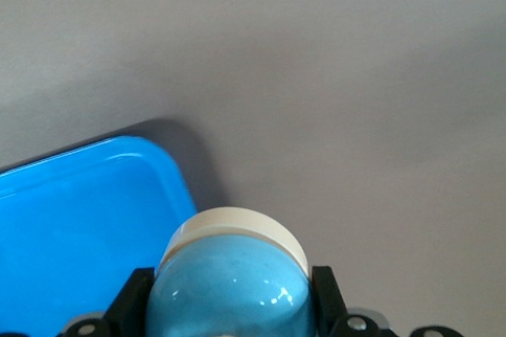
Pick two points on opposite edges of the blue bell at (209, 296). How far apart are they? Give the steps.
Physical span: about 5.3 cm
Endpoints: (150, 296), (312, 296)
Span in pixels = 312 - 150 = 162 px
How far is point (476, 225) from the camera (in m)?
0.316
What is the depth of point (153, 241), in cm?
33.6
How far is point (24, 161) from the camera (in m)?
0.322
